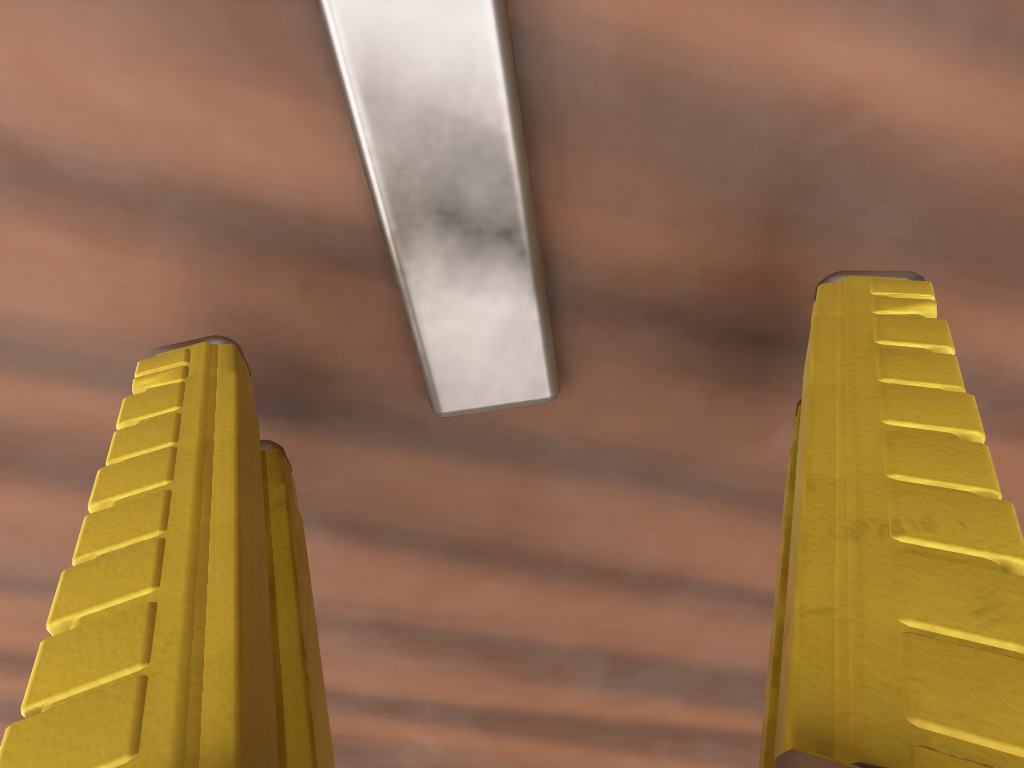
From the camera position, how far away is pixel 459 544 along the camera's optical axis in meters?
0.202

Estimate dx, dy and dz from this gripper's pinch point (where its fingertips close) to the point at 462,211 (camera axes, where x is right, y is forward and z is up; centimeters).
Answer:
(-1.4, -1.2, 3.7)

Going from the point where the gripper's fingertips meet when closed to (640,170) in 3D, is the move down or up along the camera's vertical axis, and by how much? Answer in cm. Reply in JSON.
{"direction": "up", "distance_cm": 4.7}

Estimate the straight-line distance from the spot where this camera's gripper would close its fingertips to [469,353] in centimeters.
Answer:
1.7

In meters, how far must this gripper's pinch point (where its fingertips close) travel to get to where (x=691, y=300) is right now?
0.047

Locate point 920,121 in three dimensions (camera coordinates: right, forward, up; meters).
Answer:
(0.087, 0.134, 0.056)

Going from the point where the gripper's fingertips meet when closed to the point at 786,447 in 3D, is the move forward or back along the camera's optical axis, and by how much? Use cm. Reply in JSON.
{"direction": "forward", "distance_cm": 3.6}

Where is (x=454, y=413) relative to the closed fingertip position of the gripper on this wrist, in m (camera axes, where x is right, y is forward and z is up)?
(-0.018, 0.017, -0.007)

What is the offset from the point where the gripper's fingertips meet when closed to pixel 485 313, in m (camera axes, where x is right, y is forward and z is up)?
(-0.010, 0.001, 0.017)

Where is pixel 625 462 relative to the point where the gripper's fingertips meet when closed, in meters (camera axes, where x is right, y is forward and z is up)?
(0.030, 0.038, -0.023)

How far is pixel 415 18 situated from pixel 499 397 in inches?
3.36

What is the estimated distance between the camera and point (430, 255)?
140mm

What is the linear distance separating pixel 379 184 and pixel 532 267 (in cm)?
3.7

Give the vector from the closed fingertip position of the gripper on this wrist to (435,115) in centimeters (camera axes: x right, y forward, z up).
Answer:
(-1.8, -2.3, 5.3)

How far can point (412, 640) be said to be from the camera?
22.9cm

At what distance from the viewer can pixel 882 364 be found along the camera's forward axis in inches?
3.88

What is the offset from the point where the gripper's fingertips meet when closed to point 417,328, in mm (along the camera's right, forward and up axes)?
(-26, 3, 14)

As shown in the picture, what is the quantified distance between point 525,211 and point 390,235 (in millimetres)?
30

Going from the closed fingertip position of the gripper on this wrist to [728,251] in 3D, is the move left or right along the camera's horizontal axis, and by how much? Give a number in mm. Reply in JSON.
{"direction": "right", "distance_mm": 48}

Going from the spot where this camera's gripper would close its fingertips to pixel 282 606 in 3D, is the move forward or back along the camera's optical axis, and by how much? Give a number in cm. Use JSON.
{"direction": "back", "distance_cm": 3.4}
